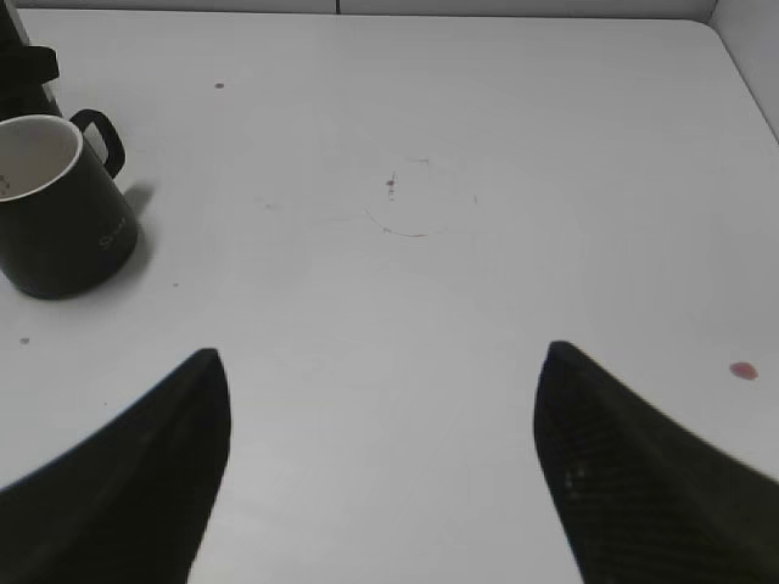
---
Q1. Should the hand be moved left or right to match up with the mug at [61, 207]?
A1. left

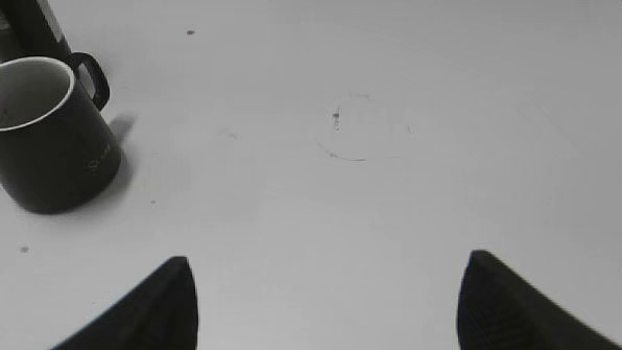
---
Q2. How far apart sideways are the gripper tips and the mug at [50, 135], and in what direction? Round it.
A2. left by 0.19 m

